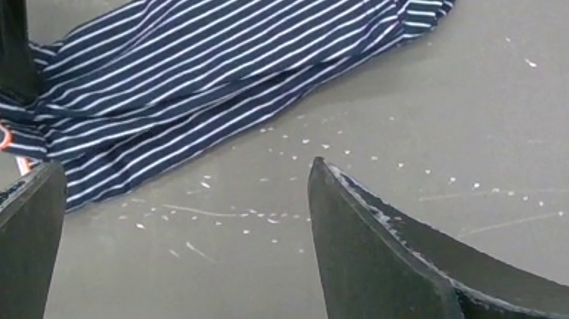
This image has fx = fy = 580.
Query: Relative to my fingertips, how far to the side is the striped cloth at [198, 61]? Tell me briefly.
Result: From here, 0.3 centimeters to the right.
Query: What is the forward (approach-axis) distance from the jaw tips to the striped cloth? Tell me briefly.
Result: 14.0 centimeters.
